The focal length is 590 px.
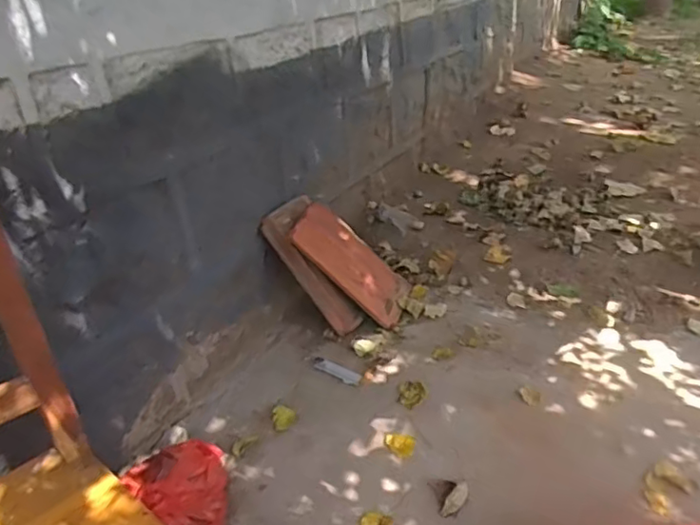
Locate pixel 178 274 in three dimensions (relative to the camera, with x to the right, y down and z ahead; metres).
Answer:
(-0.358, 0.025, 1.231)

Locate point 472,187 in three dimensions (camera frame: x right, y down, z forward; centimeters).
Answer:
(43.5, -26.6, 210.5)

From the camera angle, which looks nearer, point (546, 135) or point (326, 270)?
point (326, 270)

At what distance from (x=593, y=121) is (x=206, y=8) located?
1924 millimetres

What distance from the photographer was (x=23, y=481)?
60.9 cm

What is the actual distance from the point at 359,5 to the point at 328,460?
1287mm

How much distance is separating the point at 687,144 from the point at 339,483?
1.969 m

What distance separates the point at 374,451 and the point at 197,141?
722 mm

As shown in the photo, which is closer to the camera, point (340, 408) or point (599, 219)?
point (340, 408)

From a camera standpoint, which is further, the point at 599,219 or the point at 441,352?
the point at 599,219

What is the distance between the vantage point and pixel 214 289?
1.342 meters

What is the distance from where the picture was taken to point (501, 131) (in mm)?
2531

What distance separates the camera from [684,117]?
2530 mm

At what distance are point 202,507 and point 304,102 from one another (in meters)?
1.013

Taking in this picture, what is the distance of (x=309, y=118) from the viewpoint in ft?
5.215

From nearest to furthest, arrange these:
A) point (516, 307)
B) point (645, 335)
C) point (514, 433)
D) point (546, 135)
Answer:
point (514, 433) < point (645, 335) < point (516, 307) < point (546, 135)

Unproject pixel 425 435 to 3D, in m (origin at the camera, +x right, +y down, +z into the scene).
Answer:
(0.148, 0.337, 1.154)

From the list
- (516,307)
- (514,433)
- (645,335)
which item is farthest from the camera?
(516,307)

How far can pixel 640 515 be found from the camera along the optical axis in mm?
946

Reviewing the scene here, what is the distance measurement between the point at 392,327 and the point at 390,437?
356mm

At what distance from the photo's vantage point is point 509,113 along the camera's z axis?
2.713 metres

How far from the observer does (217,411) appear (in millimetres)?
1269

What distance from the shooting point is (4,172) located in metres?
0.878
